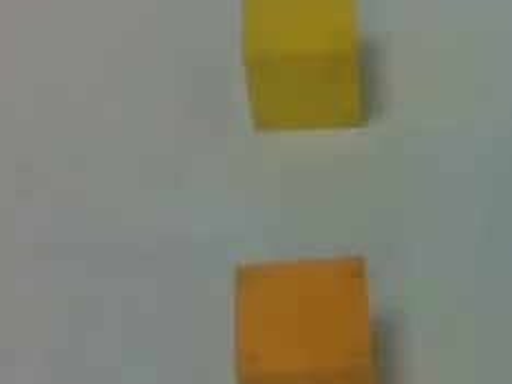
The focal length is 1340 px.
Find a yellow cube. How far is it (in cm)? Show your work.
Position in the image: (299, 16)
Endpoints: (243, 55), (358, 50)
Size in pixels = sqrt((358 - 243)^2 + (55 - 50)^2) = 115 px
Real size ≈ 3.9 cm
Distance = focal length * real size / size in pixels = 1340 * 3.9 / 115 = 45.4 cm
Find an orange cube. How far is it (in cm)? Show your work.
Position in the image: (303, 363)
Endpoints: (237, 354), (369, 344)
Size in pixels = sqrt((369 - 237)^2 + (354 - 344)^2) = 132 px
Real size ≈ 3.8 cm
Distance = focal length * real size / size in pixels = 1340 * 3.8 / 132 = 38.6 cm
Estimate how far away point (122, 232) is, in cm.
46.7
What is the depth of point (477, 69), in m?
0.525
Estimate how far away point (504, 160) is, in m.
0.494
